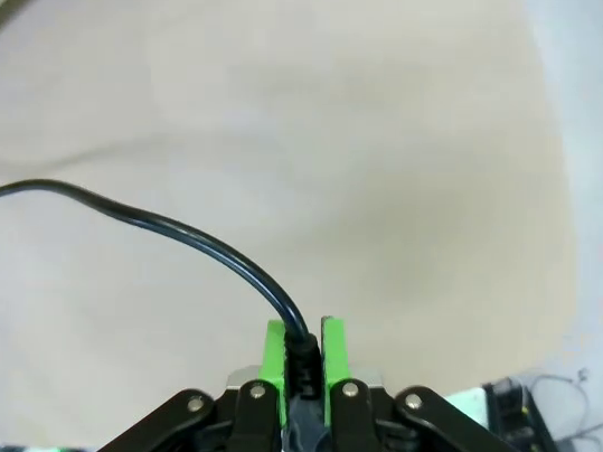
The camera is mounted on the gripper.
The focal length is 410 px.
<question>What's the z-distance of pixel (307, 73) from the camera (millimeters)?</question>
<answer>235</answer>
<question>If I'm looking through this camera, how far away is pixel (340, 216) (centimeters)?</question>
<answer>26.0</answer>
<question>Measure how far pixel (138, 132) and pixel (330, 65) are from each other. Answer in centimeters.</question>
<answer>13.5</answer>
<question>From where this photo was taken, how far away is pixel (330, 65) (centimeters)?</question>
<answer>23.2</answer>
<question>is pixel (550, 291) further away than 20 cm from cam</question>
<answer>yes</answer>
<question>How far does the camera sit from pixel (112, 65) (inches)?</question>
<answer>9.6</answer>
